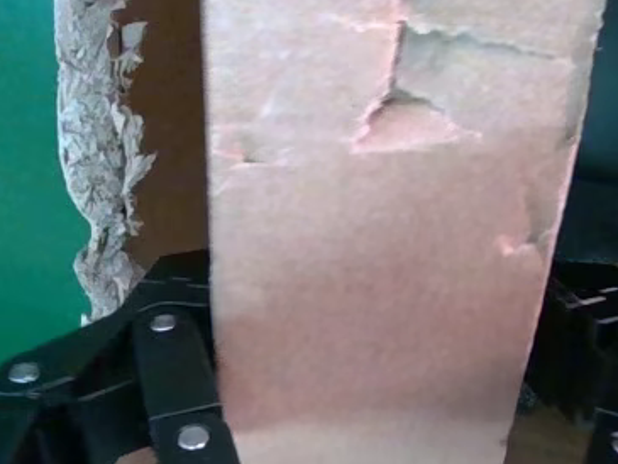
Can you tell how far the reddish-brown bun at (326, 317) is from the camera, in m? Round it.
not in the image

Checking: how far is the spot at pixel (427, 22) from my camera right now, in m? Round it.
0.10

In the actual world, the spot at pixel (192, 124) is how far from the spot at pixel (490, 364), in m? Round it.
0.09

